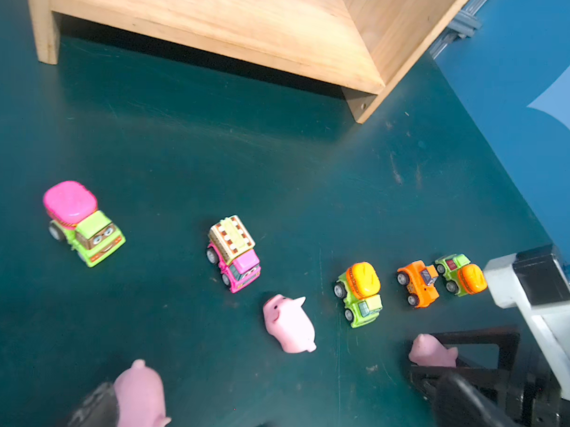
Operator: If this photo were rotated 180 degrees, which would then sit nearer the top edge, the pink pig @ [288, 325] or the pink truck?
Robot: the pink pig
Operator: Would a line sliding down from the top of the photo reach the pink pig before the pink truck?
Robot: no
